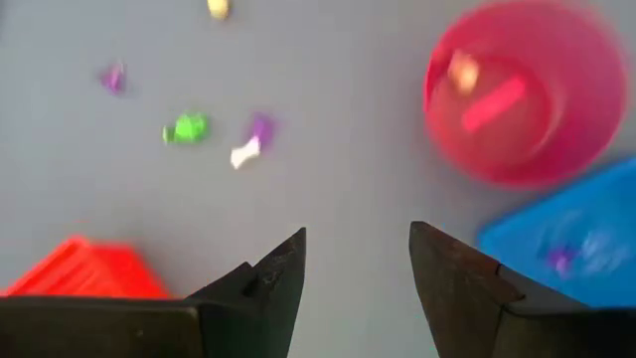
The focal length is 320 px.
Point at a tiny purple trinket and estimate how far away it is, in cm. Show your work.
Pixel: (111, 79)
Edges: (112, 66), (112, 92)
Apparent size = 92 − 66 = 26 px
True size ≈ 2.3 cm
Depth = focal length × true size ÷ apparent size = 320 × 2.3 ÷ 26 = 28.3 cm
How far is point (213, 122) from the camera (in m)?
0.260
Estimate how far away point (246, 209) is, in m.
0.258
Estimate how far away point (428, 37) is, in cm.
24.3
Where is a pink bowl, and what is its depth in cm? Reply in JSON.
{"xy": [522, 132], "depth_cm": 23.5}
